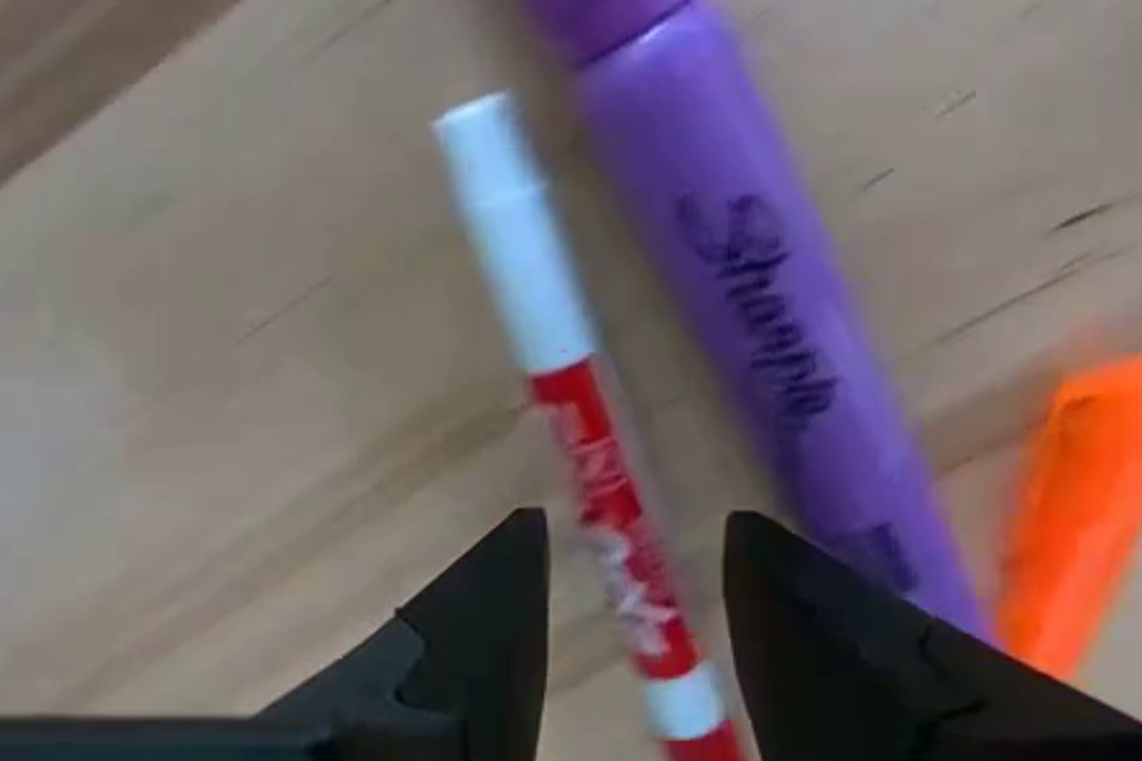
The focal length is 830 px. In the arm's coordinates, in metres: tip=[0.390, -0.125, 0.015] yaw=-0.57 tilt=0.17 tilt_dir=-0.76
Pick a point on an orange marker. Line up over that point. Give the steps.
Orange marker: pixel (1115, 427)
Spot straight below the gripper: (649, 555)
Offset right in the image ≈ 0.062 m
Offset up in the image ≈ 0.016 m
Image right, in the arm's axes = (cos(yaw), sin(yaw)) = (cos(-0.57), sin(-0.57)) = (0.842, -0.540)
Image up, in the arm's axes = (-sin(yaw), cos(yaw)) = (0.540, 0.842)
Move = offset right · image right + offset up · image up = 0.062 · (0.842, -0.540) + 0.016 · (0.540, 0.842) = (0.061, -0.020) m
Goal = tip + move = (0.390, -0.125) + (0.061, -0.020) = (0.451, -0.145) m
Distance to move = √(0.061² + (-0.020)²) = 0.064 m
Lined up before moving (within 0.02 m)? 0.064 ≥ 0.02, so no
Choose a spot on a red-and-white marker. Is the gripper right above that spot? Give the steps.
Red-and-white marker: pixel (507, 213)
Spot straight below the gripper: (649, 555)
Offset right in the image ≈ -0.017 m
Offset up in the image ≈ 0.046 m
Image right, in the arm's axes = (cos(yaw), sin(yaw)) = (cos(-0.57), sin(-0.57)) = (0.842, -0.540)
Image up, in the arm's axes = (-sin(yaw), cos(yaw)) = (0.540, 0.842)
Move = offset right · image right + offset up · image up = -0.017 · (0.842, -0.540) + 0.046 · (0.540, 0.842) = (0.011, 0.048) m
Goal = tip + move = (0.390, -0.125) + (0.011, 0.048) = (0.401, -0.077) m
Distance to move = √(0.011² + 0.048²) = 0.049 m
Lined up (within 0.02 m)? 0.049 ≥ 0.02, so no
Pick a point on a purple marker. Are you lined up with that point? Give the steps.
Purple marker: pixel (688, 144)
Spot straight below the gripper: (649, 555)
Offset right in the image ≈ 0.001 m
Offset up in the image ≈ 0.053 m
Image right, in the arm's axes = (cos(yaw), sin(yaw)) = (cos(-0.57), sin(-0.57)) = (0.842, -0.540)
Image up, in the arm's axes = (-sin(yaw), cos(yaw)) = (0.540, 0.842)
Move = offset right · image right + offset up · image up = 0.001 · (0.842, -0.540) + 0.053 · (0.540, 0.842) = (0.029, 0.044) m
Goal = tip + move = (0.390, -0.125) + (0.029, 0.044) = (0.419, -0.081) m
Distance to move = √(0.029² + 0.044²) = 0.053 m
Lined up (within 0.02 m)? 0.053 ≥ 0.02, so no
